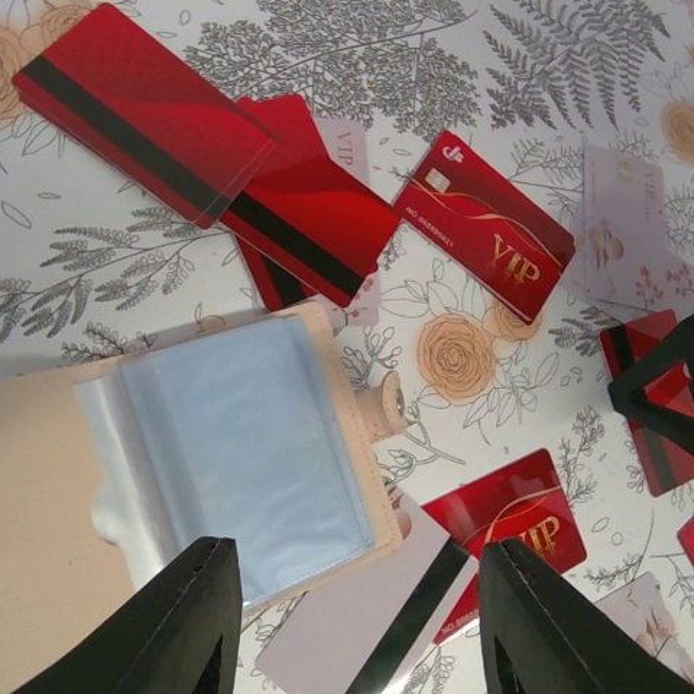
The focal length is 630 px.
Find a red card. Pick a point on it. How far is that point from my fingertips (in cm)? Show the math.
Where the fingertips would meet: pixel (363, 571), depth ≈ 9.5 cm
Red card: pixel (461, 203), depth ≈ 29.4 cm
Ahead = object depth - fingertip depth = 29.4 - 9.5 = 19.9 cm
Right of the fingertips ≈ 5.0 cm
Down from the fingertips ≈ -10.1 cm
Total distance = √(ahead² + right² + down²) = √(19.9² + 5.0² + (-10.1)²) = 22.9 cm
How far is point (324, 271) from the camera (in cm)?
26.0
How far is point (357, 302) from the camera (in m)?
0.266
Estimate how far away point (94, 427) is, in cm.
21.3
